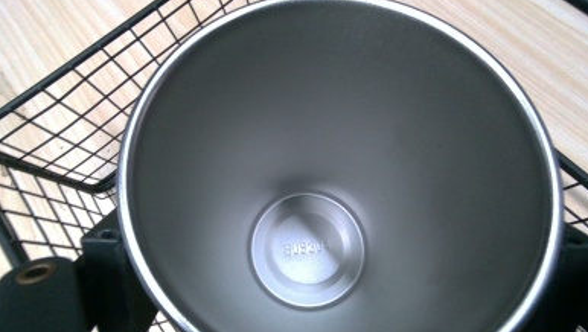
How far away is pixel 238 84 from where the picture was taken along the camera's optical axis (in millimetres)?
86

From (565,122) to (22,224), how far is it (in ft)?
1.02

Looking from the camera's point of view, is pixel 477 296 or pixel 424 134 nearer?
pixel 477 296

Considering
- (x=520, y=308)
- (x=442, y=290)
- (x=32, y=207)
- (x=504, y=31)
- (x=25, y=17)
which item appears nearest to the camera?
(x=520, y=308)

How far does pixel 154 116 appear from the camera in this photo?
0.07 m

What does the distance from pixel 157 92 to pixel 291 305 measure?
0.08 metres

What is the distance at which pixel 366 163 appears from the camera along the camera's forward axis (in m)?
0.11

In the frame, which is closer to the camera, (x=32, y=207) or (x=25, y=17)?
(x=32, y=207)

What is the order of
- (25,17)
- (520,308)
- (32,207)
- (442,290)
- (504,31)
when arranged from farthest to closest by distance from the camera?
(25,17) → (504,31) → (32,207) → (442,290) → (520,308)

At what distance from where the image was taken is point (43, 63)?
0.22 metres

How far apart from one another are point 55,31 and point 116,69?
6.1 centimetres

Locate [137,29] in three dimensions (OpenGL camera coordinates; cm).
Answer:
(-10.7, 9.3, -22.3)

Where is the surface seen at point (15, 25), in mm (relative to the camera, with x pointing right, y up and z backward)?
(-198, 101, -229)

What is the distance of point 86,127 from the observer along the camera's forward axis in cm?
20.1

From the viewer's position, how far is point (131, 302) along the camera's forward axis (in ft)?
0.23

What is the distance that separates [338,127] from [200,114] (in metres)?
0.04

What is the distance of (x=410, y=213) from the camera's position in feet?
0.33

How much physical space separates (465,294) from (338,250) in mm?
55

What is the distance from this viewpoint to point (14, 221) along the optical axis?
184 millimetres

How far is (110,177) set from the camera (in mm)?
186

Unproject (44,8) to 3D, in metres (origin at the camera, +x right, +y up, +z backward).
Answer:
(-0.180, 0.114, -0.233)

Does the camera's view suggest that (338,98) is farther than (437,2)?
No

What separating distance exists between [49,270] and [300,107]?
7.1 centimetres
